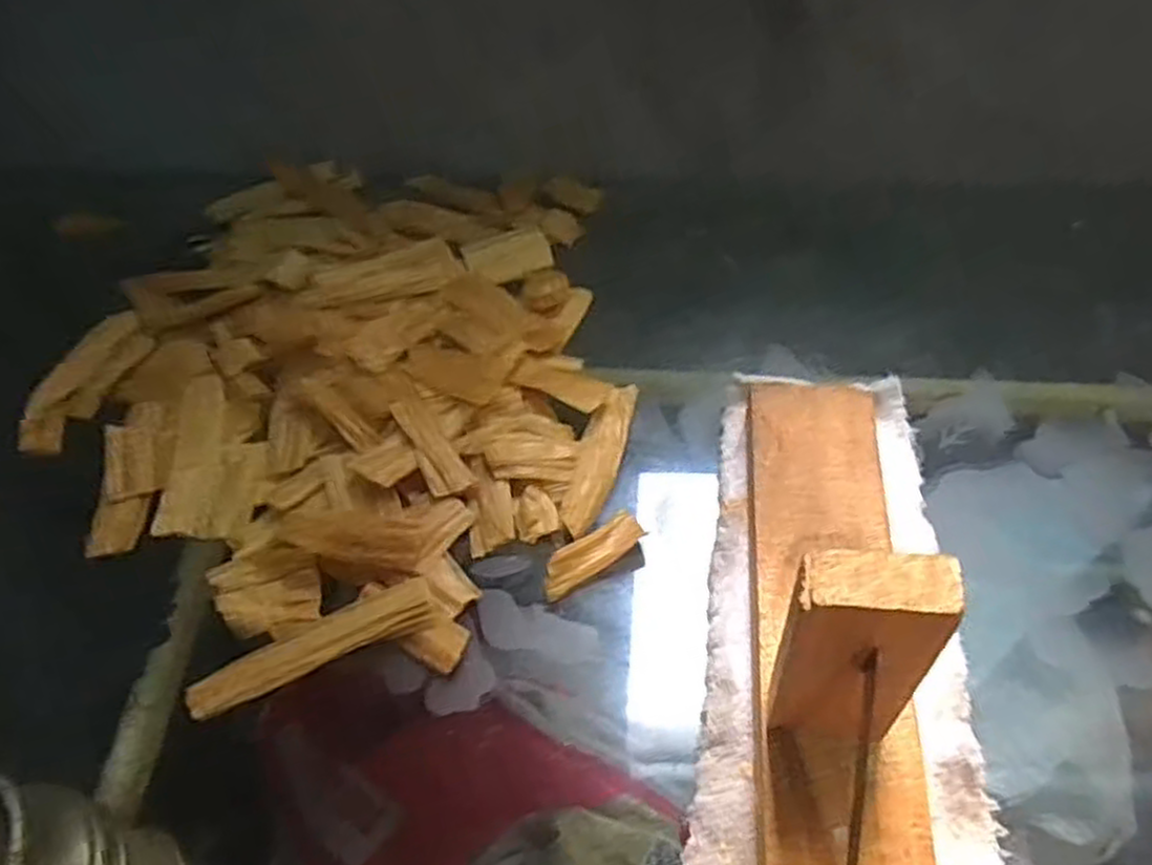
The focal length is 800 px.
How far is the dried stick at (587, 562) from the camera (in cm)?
35.7
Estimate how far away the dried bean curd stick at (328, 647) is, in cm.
33.1
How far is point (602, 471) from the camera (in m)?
0.375
